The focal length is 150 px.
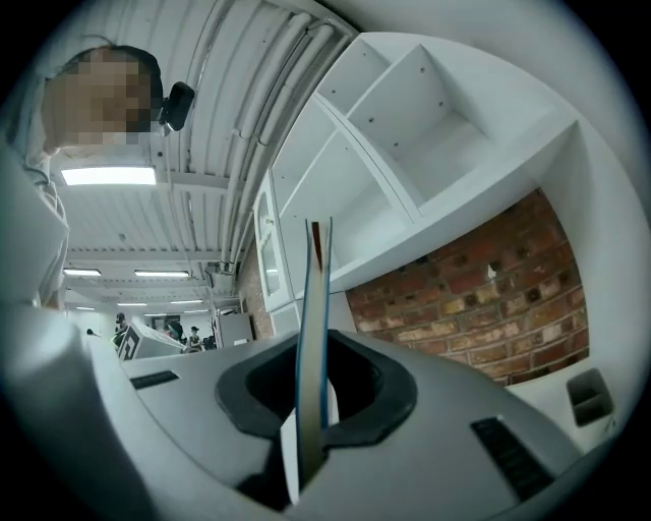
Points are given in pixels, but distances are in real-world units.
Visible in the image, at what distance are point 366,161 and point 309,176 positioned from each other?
8.91 inches

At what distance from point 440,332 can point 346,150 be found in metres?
0.62

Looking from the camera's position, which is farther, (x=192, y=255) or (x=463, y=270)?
(x=192, y=255)

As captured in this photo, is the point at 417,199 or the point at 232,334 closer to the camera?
the point at 417,199

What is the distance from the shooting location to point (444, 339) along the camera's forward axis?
0.38 meters

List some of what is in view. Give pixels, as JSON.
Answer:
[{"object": "book", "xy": [313, 335]}]

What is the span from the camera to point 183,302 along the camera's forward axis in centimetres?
352.6

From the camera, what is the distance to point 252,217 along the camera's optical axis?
1848mm

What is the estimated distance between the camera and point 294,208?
559mm

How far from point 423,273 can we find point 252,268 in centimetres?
233.2

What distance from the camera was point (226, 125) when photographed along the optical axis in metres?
1.06

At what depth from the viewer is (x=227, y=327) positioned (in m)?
2.09

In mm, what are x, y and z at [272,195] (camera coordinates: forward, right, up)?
(635, -227, 268)

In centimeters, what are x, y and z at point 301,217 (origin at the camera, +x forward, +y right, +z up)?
(62.3, -9.2, 16.4)

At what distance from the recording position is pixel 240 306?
2.99 m

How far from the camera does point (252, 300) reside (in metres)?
2.32

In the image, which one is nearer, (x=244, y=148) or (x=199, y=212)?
(x=244, y=148)

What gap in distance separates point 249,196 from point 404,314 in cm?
173.8
